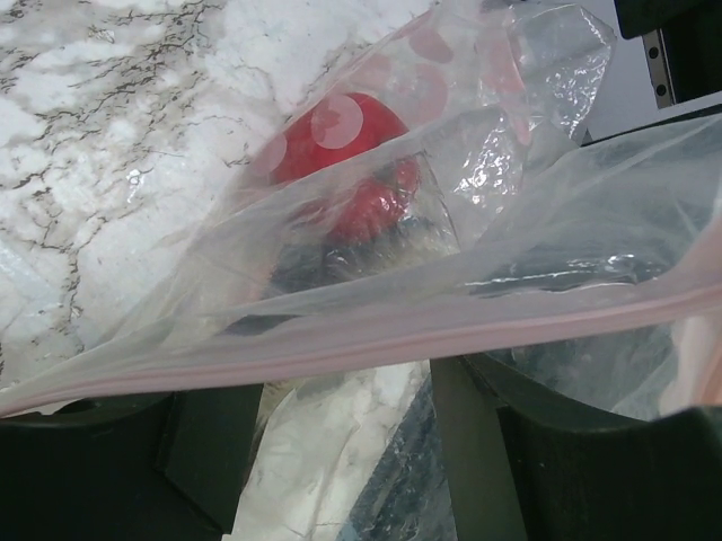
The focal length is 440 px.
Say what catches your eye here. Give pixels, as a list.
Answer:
- red round fruit [339, 169]

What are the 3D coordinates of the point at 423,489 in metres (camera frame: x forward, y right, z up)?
(0.304, 0.041, -0.148)

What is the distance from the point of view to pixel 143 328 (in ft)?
0.642

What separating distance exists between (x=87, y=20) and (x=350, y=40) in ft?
0.591

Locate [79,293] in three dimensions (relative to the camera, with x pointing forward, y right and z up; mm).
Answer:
(184, -119, -7)

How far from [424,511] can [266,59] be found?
0.314 metres

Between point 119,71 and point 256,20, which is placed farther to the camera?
point 256,20

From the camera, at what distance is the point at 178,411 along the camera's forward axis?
78mm

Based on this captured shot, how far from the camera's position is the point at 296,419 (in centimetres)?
24.5

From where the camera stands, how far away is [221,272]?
217 mm

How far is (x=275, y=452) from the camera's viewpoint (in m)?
0.233

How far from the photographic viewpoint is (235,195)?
238mm

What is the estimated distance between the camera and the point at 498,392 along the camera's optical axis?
0.084 m

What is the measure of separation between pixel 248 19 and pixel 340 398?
236 millimetres

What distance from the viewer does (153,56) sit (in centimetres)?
22.2

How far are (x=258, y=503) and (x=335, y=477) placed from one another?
50 mm

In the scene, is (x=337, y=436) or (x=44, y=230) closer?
(x=44, y=230)

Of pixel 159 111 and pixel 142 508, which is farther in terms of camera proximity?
pixel 159 111
